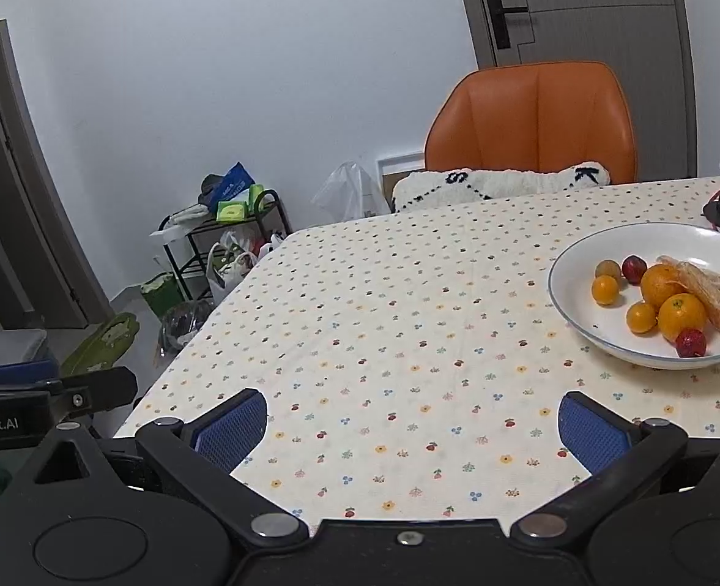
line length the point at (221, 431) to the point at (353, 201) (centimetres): 174
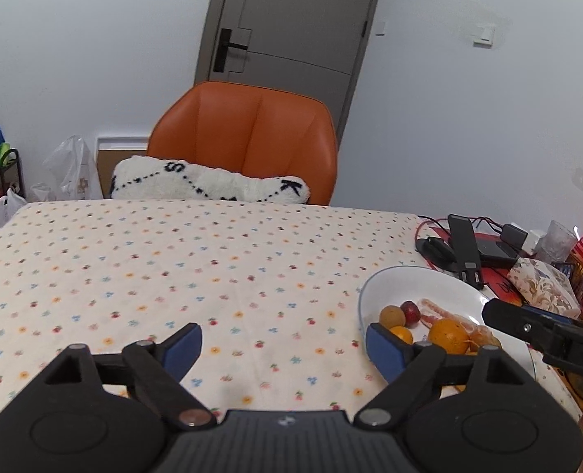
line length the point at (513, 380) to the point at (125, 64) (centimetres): 171
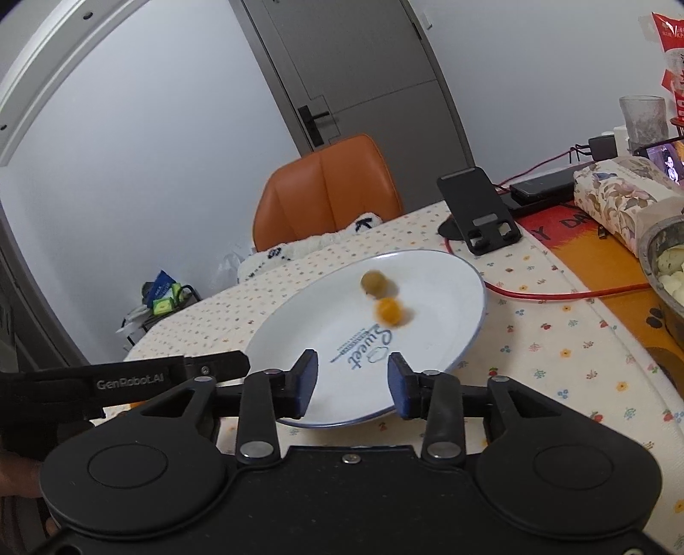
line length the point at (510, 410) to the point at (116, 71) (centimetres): 240
